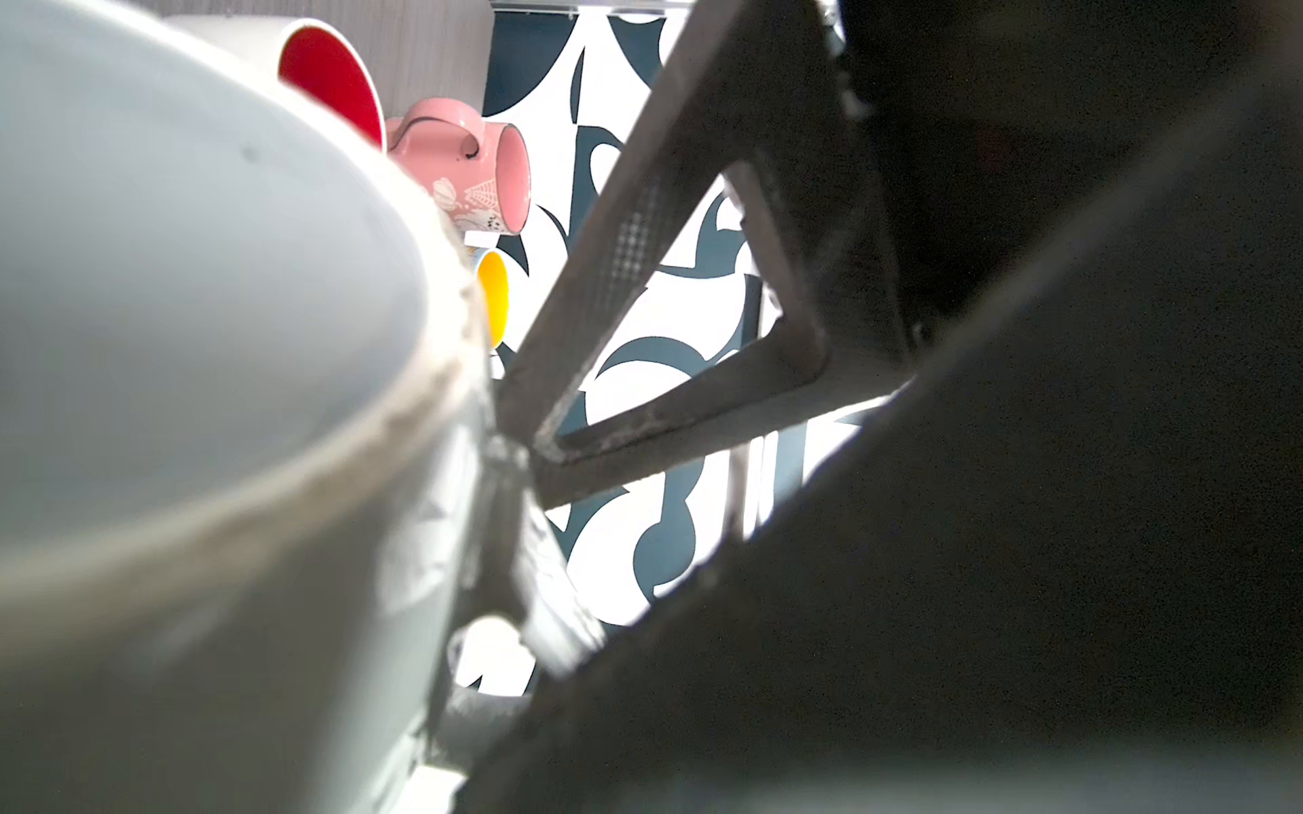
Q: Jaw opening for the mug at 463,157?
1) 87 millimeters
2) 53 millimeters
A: 1
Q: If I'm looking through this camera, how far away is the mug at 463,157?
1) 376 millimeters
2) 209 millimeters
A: 1
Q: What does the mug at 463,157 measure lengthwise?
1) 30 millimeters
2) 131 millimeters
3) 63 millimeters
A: 2
